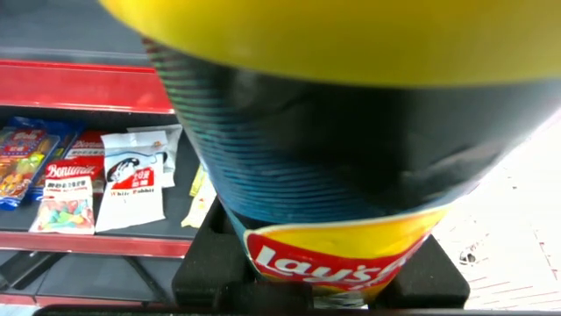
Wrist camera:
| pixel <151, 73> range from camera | 25 centimeters |
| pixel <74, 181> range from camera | 61 centimeters |
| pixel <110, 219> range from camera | 59 centimeters |
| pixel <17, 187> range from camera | 62 centimeters |
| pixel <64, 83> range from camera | 25 centimeters |
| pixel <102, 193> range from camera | 62 centimeters |
